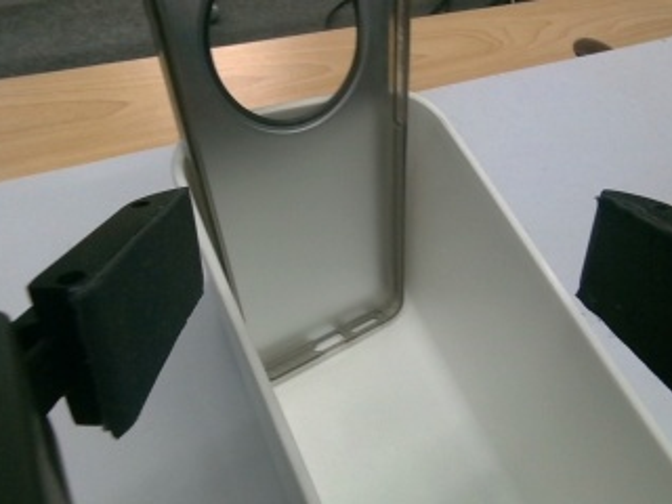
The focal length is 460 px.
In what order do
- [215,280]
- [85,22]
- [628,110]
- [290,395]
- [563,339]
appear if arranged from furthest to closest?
[85,22]
[628,110]
[290,395]
[563,339]
[215,280]

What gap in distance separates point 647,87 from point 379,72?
0.32 metres

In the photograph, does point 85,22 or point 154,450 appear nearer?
point 154,450

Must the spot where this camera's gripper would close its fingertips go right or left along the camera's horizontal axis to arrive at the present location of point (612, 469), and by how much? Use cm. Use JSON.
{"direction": "right", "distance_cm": 7.5}

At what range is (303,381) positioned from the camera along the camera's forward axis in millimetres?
204

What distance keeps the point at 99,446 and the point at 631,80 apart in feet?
1.44

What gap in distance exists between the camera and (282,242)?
0.588 ft

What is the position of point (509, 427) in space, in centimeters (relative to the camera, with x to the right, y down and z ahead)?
(7.1, 7.2, 18.3)

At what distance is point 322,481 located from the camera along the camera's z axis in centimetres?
18.5

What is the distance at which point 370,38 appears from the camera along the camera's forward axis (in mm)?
153

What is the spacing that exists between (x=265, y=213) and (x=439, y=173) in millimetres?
68

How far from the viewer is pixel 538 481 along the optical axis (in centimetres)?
17.6

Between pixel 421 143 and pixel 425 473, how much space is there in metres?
0.14

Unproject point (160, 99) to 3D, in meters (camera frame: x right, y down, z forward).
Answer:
(-0.115, -0.101, 0.308)

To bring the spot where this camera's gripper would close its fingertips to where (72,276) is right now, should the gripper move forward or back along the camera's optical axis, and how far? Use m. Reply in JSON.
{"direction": "back", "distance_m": 0.040}

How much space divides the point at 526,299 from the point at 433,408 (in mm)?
81

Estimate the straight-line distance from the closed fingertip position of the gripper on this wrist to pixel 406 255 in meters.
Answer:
0.11

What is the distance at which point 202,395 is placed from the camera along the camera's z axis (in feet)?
0.65

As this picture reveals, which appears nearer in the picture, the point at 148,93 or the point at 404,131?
the point at 404,131

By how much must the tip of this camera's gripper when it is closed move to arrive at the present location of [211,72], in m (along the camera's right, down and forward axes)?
(-0.047, -0.046, 0.024)

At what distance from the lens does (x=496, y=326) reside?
169 millimetres

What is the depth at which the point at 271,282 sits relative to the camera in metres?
0.19

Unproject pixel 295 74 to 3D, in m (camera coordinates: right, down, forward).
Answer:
(-0.030, -0.130, 0.337)

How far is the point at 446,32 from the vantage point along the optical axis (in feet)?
1.28

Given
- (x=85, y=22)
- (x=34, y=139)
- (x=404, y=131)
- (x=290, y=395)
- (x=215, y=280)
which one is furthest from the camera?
(x=85, y=22)

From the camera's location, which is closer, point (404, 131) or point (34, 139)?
point (404, 131)

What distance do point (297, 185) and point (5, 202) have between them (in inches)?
6.31
